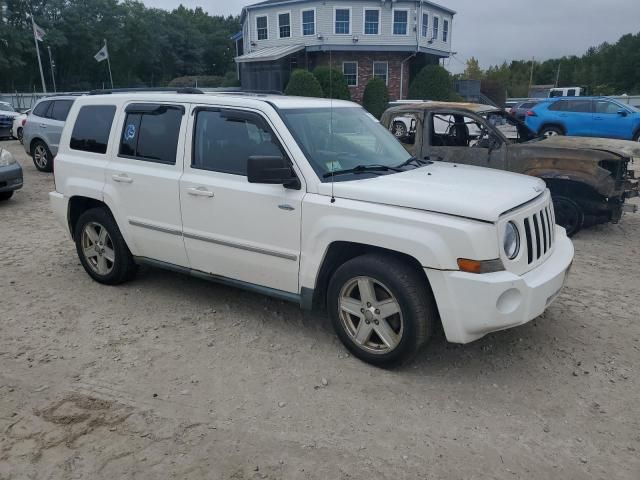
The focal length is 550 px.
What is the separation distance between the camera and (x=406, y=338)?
144 inches

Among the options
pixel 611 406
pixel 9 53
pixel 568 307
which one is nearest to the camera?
pixel 611 406

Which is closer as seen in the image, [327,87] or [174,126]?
[174,126]

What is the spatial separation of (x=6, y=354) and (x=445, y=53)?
40.4 metres

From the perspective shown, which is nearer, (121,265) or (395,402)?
(395,402)

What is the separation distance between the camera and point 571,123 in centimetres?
1770

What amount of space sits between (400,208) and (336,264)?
724 mm

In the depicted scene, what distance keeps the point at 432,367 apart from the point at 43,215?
730 centimetres

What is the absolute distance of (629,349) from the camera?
13.9ft

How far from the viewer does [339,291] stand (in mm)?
3914

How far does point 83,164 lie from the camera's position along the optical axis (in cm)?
528

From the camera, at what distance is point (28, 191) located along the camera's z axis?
35.5 feet

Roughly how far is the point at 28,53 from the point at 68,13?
6.56 meters

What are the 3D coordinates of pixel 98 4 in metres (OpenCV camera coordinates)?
(-22.64, -24.07, 56.47)

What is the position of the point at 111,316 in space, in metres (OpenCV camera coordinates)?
(-1.83, 0.67, 4.86)

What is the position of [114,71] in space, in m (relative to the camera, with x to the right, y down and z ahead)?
(-22.64, -18.56, 60.88)

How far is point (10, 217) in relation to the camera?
875 centimetres

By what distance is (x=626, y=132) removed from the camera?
1742cm

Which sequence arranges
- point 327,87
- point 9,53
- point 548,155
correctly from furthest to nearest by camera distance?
point 9,53 → point 327,87 → point 548,155

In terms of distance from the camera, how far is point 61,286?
18.3 feet

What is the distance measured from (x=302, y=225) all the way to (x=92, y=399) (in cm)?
180

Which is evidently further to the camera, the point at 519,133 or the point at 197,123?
the point at 519,133

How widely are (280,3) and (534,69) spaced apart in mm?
55849
